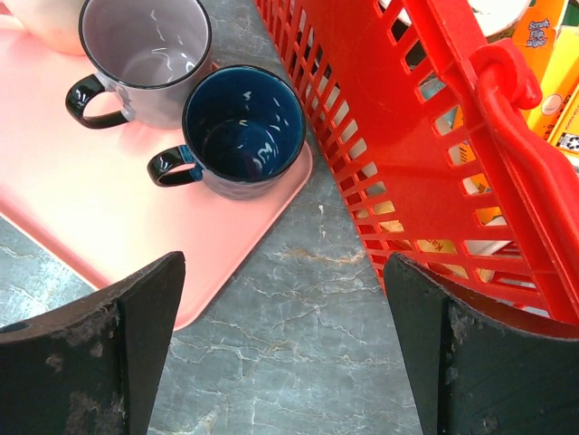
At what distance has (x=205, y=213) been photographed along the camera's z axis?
0.322 meters

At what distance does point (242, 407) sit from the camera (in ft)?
1.013

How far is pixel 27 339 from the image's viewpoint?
0.064m

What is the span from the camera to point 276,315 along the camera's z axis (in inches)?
12.81

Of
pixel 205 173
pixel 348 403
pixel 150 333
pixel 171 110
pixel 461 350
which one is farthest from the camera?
pixel 348 403

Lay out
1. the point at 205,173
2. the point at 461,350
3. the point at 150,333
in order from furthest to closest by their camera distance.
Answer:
the point at 205,173 > the point at 150,333 > the point at 461,350

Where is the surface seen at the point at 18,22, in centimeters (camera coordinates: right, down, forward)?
(-24.0, -17.5, 31.4)

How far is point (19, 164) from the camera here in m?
0.300

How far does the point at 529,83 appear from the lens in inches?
4.37

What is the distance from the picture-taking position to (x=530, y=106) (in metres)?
0.113

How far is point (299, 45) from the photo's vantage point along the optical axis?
28.5 centimetres

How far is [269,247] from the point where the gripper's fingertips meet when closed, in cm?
18.5

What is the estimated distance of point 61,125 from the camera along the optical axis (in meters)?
0.311

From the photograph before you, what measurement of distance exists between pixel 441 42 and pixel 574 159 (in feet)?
0.482

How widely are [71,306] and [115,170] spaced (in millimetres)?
252

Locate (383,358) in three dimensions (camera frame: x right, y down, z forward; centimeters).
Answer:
(9.1, 13.4, 33.9)

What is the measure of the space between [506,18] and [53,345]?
0.750 feet

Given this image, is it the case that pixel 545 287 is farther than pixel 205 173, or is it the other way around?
pixel 205 173

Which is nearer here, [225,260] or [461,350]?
[461,350]

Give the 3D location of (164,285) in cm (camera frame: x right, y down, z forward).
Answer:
(-4.4, 2.4, 12.7)

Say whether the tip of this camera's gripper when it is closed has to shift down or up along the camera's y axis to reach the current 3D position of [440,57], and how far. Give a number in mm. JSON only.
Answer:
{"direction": "up", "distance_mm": 77}

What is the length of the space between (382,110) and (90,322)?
181 mm

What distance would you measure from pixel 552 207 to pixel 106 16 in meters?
0.297

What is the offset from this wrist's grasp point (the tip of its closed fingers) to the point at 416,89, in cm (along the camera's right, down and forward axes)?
(6.3, -7.9, 1.7)

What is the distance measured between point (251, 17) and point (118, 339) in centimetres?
35.9

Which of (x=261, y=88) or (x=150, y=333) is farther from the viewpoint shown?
(x=261, y=88)

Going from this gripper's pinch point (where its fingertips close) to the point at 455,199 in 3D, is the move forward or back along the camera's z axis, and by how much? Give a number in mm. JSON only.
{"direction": "forward", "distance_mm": 24}
